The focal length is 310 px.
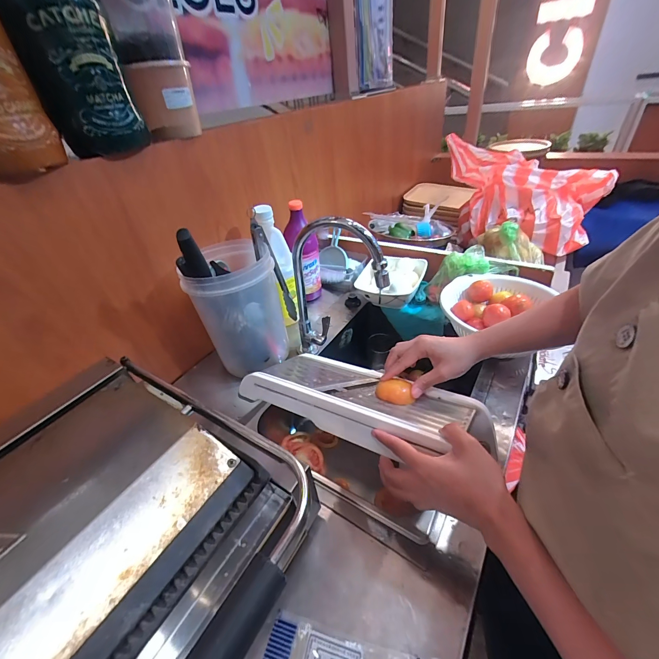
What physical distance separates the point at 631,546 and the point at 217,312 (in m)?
0.53

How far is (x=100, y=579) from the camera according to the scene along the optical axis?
240 millimetres

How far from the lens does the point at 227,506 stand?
292mm

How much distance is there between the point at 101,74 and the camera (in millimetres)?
409

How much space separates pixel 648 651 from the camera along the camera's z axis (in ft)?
0.55

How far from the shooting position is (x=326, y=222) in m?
0.49

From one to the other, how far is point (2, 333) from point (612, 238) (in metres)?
1.66

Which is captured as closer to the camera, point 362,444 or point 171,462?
point 171,462

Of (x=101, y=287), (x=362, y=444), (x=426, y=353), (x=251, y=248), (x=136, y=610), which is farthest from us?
(x=251, y=248)

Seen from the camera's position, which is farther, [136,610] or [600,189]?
[600,189]

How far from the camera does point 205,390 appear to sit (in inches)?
26.53

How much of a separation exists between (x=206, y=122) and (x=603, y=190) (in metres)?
1.08

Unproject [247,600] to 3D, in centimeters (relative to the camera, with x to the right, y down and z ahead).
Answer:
(-5.3, 17.5, 20.3)

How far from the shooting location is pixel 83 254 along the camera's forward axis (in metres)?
0.46

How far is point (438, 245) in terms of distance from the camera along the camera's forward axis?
2.861ft

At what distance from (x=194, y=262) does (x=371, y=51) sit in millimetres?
987

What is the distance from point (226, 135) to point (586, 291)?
2.084 ft

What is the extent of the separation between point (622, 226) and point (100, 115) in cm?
154.9

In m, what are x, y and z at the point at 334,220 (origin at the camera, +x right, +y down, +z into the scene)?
(0.008, -0.169, 0.488)

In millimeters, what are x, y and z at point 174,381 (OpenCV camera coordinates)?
(-316, 105, 639)

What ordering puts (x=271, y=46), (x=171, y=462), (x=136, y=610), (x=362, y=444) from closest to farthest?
(x=136, y=610) → (x=171, y=462) → (x=362, y=444) → (x=271, y=46)

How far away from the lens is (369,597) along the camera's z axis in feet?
1.15

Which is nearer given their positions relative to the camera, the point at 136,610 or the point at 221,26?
the point at 136,610
